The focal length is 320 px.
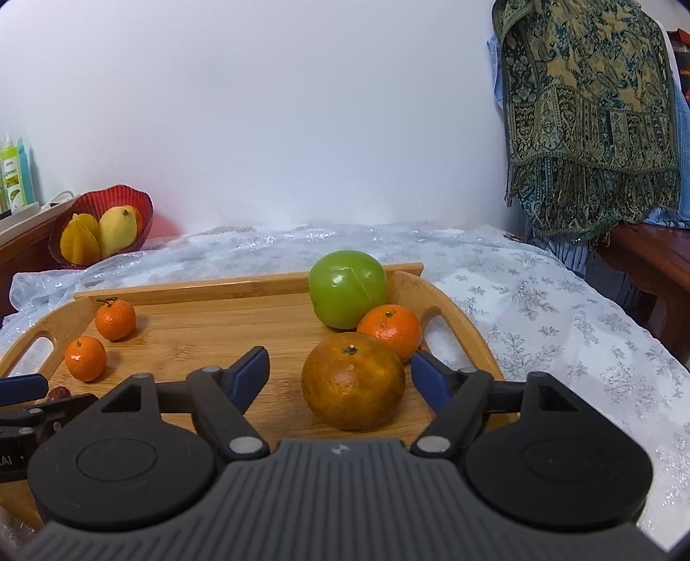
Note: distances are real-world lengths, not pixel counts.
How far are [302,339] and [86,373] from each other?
174 mm

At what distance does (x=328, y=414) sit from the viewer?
146 millimetres

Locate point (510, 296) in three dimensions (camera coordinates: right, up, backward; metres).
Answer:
(0.171, -0.021, -0.294)

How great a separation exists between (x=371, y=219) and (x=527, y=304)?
40.5cm

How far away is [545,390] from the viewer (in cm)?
7.6

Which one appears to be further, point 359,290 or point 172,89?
point 172,89

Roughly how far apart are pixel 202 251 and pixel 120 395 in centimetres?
41.3

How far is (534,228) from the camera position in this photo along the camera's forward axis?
1.545ft

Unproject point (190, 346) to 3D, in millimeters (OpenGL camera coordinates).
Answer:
(-118, -55, -227)

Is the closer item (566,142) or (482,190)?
(566,142)

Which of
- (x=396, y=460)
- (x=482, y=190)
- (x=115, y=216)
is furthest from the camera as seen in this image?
(x=482, y=190)

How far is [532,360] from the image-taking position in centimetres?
20.7

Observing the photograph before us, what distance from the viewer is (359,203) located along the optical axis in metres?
0.622

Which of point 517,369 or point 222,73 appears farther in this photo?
point 222,73

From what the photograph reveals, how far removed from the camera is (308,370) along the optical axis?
0.157 metres

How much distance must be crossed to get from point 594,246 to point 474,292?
0.394m

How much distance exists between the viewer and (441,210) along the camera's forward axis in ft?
2.086

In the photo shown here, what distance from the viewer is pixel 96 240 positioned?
40.3cm

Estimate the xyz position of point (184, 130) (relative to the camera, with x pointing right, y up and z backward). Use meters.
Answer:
(-0.311, 0.287, -0.534)

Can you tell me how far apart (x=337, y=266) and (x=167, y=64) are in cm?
59.5

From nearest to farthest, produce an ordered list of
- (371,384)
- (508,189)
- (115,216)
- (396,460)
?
(396,460) < (371,384) < (115,216) < (508,189)

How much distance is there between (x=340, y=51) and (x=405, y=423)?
23.52 inches

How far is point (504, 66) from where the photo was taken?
0.466 m
